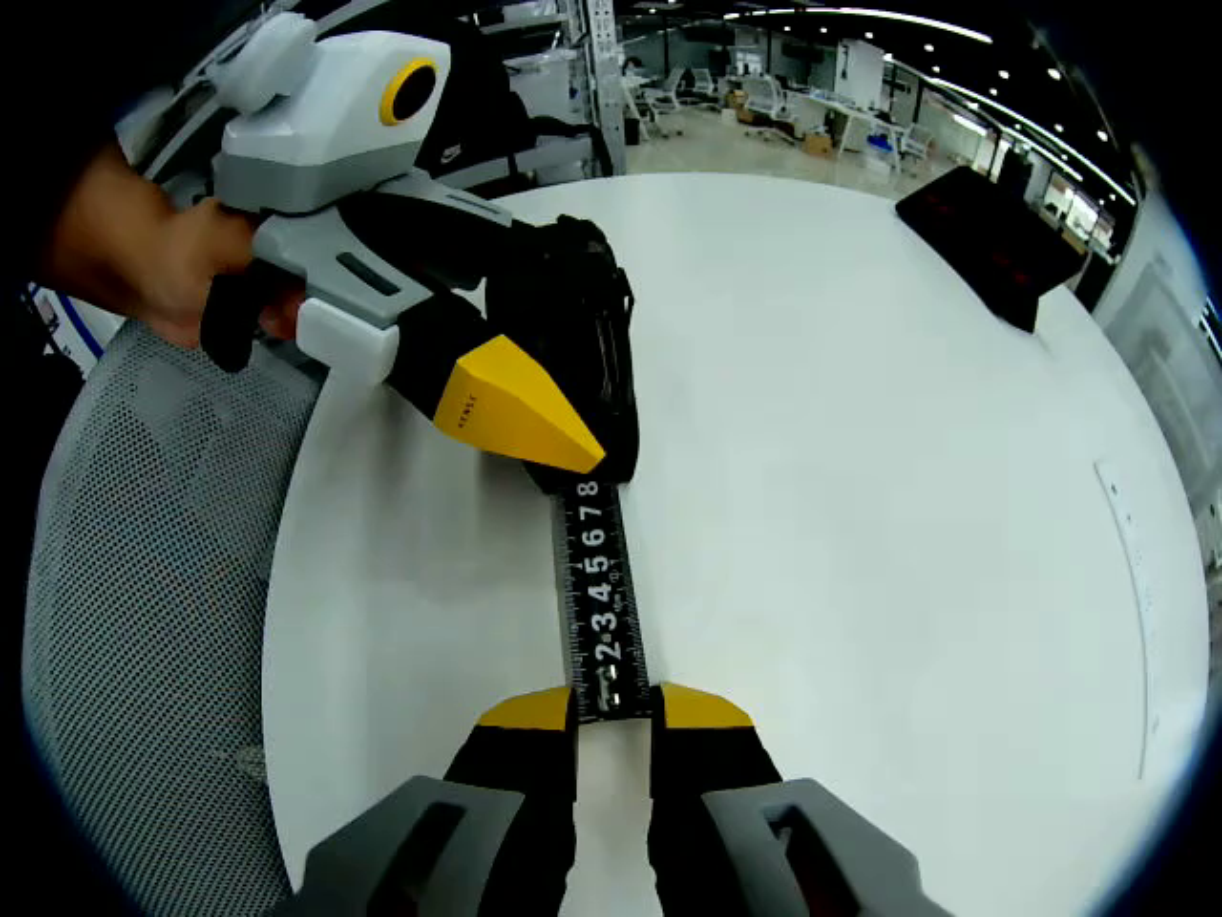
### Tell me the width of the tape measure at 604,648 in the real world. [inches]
0.9 inches

